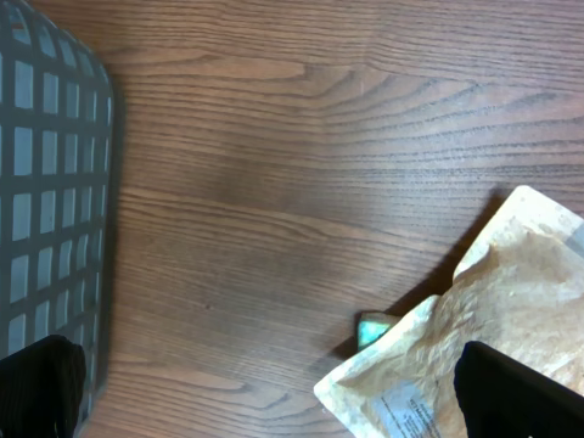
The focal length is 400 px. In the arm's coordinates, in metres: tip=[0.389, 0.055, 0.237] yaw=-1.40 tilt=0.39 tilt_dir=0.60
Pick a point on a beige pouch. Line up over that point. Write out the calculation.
Beige pouch: pixel (549, 292)
Going straight down, the gripper lands at: (313, 232)
Error right in the picture ≈ 0.146 m
Error up in the picture ≈ -0.023 m
Picture right, in the arm's axes = (cos(yaw), sin(yaw)) = (cos(-1.40), sin(-1.40)) = (0.170, -0.985)
Picture up, in the arm's axes = (-sin(yaw), cos(yaw)) = (0.985, 0.170)
Move = error right × picture right + error up × picture up = 0.146 × (0.170, -0.985) + (-0.023) × (0.985, 0.170) = (0.002, -0.148) m
New position = tip + move = (0.389, 0.055) + (0.002, -0.148) = (0.391, -0.093) m
Distance to move = √(0.002² + (-0.148)²) = 0.148 m
Lined up to begin with (within 0.02 m)? 0.148 ≥ 0.02, so no
